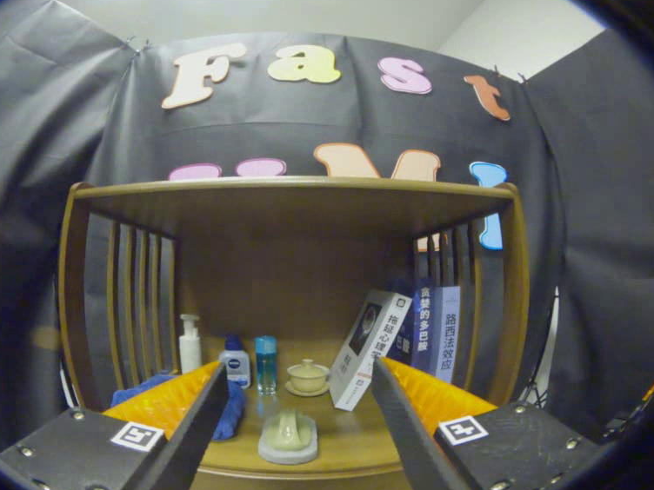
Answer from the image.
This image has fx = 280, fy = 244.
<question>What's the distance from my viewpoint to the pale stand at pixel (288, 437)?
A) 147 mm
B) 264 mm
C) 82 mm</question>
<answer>B</answer>
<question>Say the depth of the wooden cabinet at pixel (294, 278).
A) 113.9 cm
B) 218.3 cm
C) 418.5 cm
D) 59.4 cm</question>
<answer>D</answer>
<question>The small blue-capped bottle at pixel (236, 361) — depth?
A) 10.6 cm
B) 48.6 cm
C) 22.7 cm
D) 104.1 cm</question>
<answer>B</answer>
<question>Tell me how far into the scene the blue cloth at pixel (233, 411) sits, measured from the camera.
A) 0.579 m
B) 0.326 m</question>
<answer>B</answer>
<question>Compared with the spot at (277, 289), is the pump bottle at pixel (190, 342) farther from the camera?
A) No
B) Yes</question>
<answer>A</answer>
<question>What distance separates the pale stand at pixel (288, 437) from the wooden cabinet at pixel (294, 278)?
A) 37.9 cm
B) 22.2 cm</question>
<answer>A</answer>
